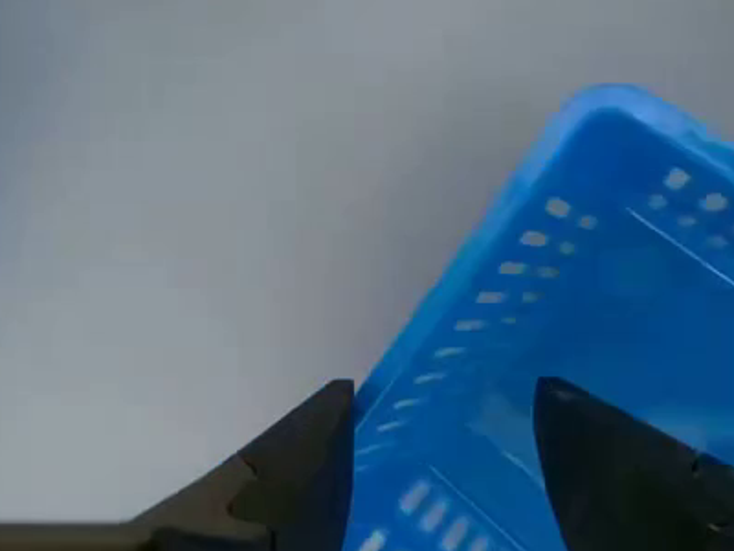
Guess how far point 265,474 is from the lens. Use cm. Roughly is fine.
7 centimeters.
Point 30,324 is how far from the camera, in cm? Roughly is fine.
20 centimeters.
Please give distance of point 628,67 from point 296,381. Use cm. Roughly is fine.
12 centimeters.
Tell me the distance between the camera and point 698,417. Use cm. Roughly is fine.
14 centimeters.
is point 296,381 further away than 10 centimeters from cam
Yes.
